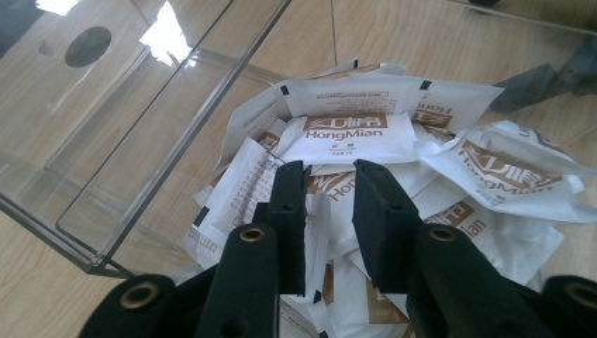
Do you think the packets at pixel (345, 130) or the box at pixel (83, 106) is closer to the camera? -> the packets
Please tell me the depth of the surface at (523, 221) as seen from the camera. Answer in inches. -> 4.8 inches
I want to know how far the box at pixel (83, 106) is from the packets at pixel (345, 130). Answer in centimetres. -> 24.2 centimetres
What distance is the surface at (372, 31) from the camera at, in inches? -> 9.8 inches
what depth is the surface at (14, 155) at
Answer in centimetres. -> 25.5 centimetres
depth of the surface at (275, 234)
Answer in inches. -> 2.7 inches
